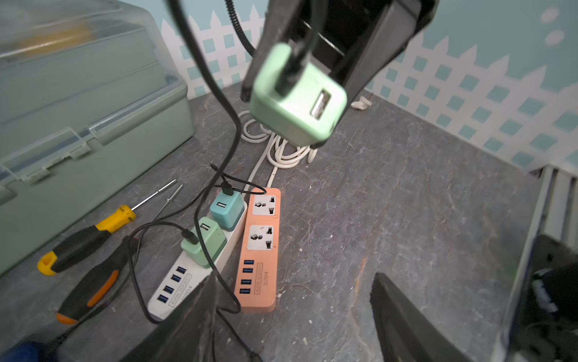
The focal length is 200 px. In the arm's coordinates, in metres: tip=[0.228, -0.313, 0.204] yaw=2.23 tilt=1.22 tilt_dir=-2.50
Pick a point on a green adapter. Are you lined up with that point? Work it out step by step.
Green adapter: at (296, 97)
Where the gripper would land if lowered vertically: (283, 341)
Error right in the picture ≈ -0.001 m
Error up in the picture ≈ 0.053 m
Picture right, in the arm's axes = (cos(yaw), sin(yaw)) = (cos(2.23), sin(2.23)) = (-0.612, 0.790)
Picture up, in the arm's axes = (-sin(yaw), cos(yaw)) = (-0.790, -0.612)
Move = error right × picture right + error up × picture up = -0.001 × (-0.612, 0.790) + 0.053 × (-0.790, -0.612) = (-0.041, -0.033) m
New position = tip + move = (0.228, -0.313) + (-0.041, -0.033) = (0.187, -0.346) m
Distance to move = √((-0.041)² + (-0.033)²) = 0.053 m
Lined up (within 0.02 m)? 0.053 ≥ 0.02, so no
